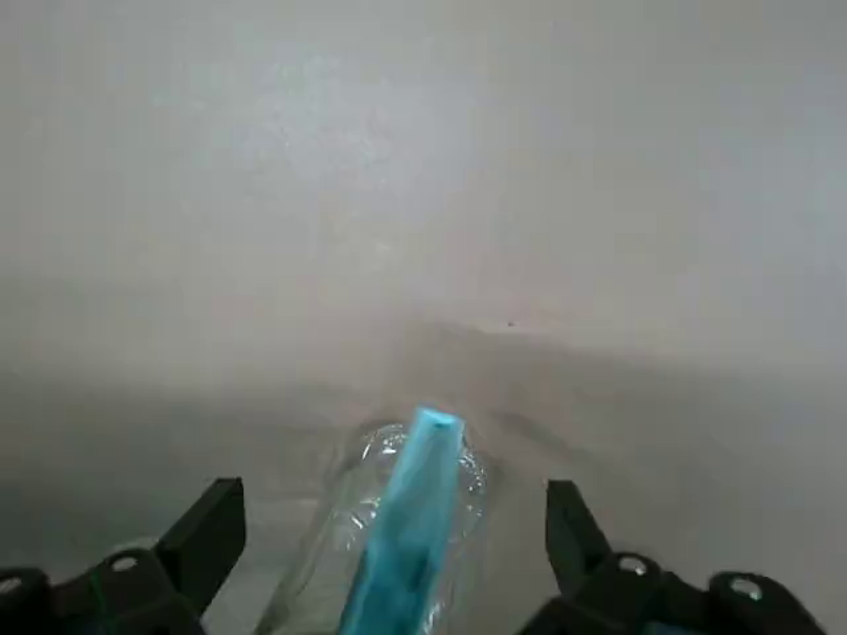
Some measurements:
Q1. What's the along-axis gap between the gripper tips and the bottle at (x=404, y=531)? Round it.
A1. 6 centimetres

